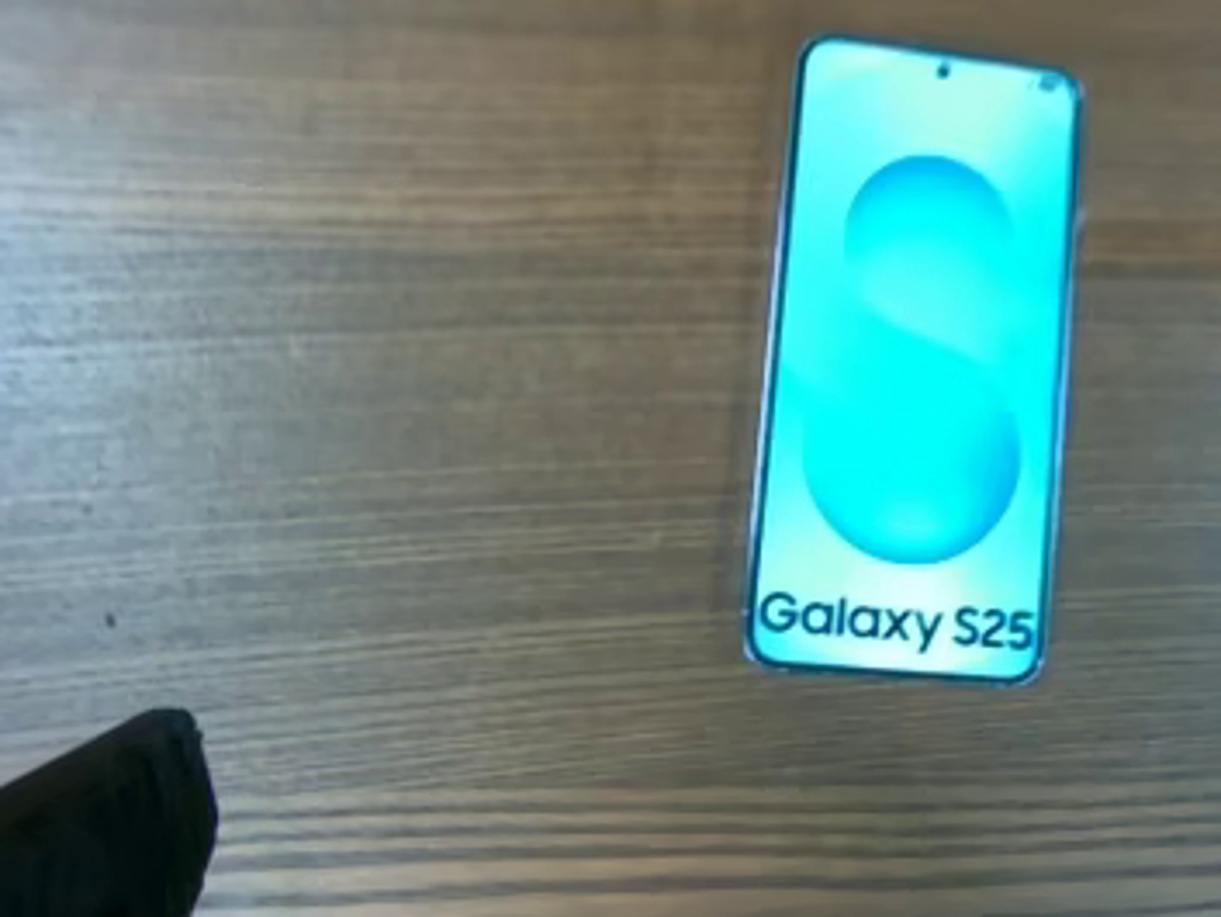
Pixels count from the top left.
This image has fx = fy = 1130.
I want to know how far the phone seen at (925, 226) is from the camera. I need it in mm. 263 mm
What's the span of the phone seen at (925, 226) along its longest direction? I need it in mm. 145 mm
From this photo, how wide is the phone seen at (925, 226)? I need it in mm. 71 mm
